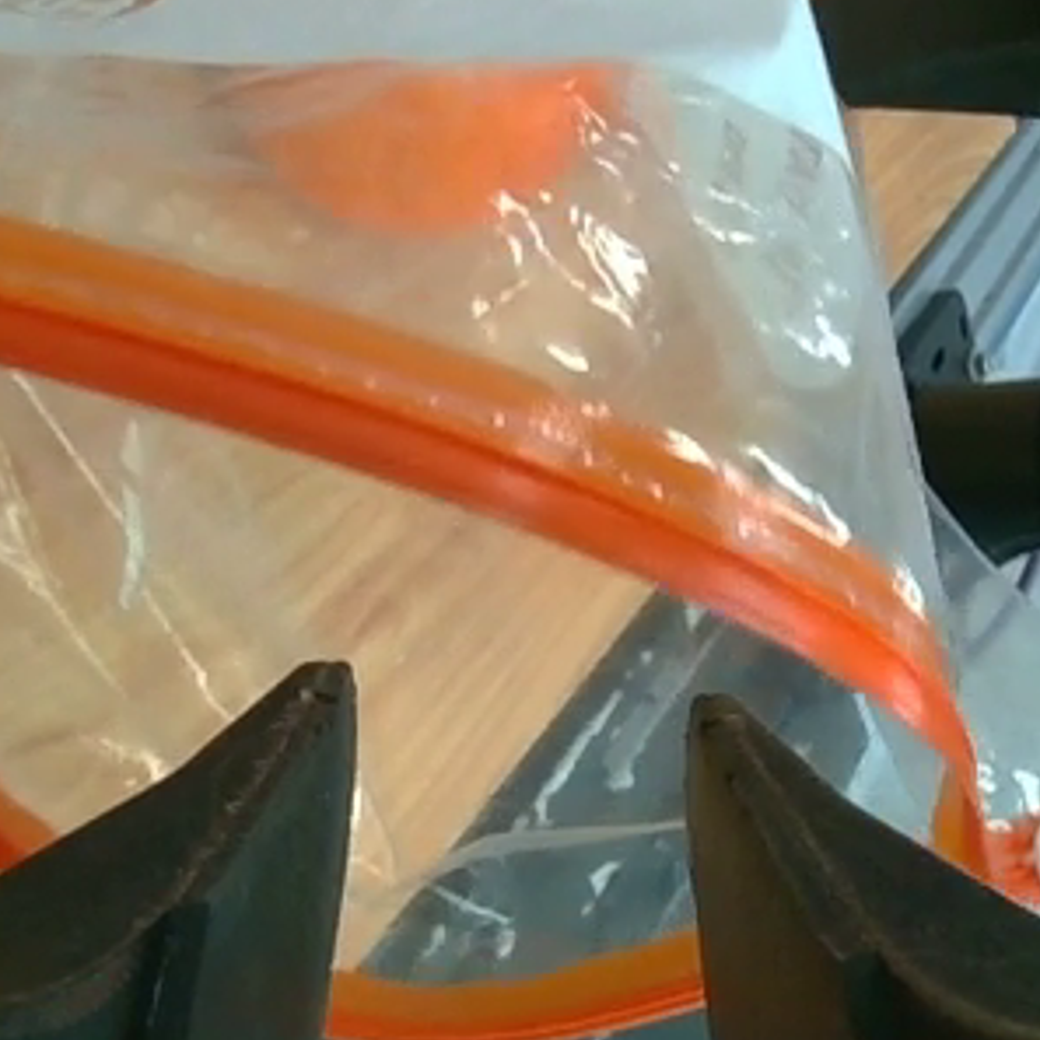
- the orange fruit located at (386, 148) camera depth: 10.8 centimeters
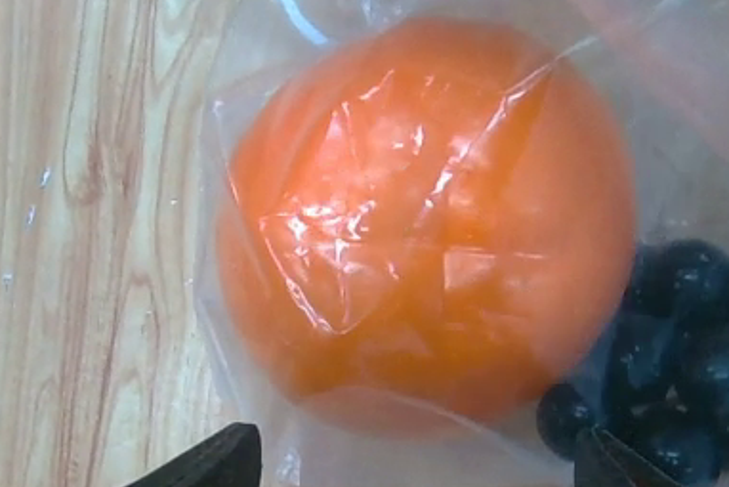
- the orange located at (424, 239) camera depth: 13.8 centimeters
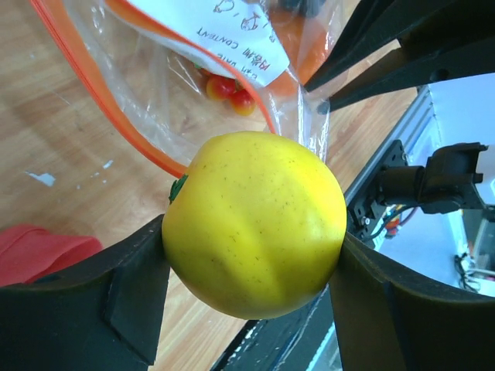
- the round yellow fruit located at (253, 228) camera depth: 10.2 centimeters
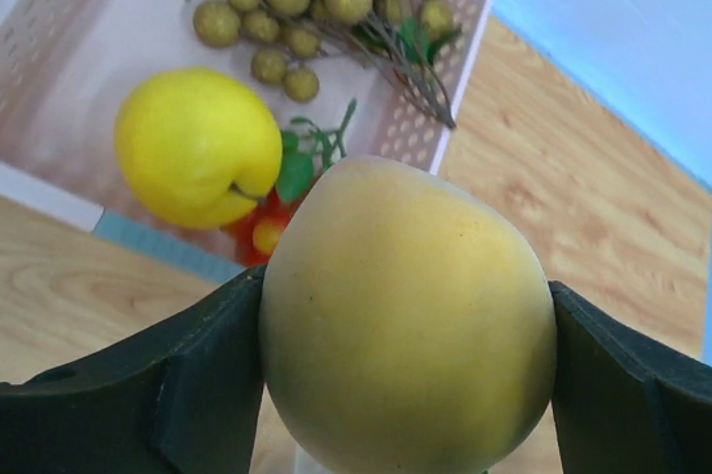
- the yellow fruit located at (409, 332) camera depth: 10.3 centimeters
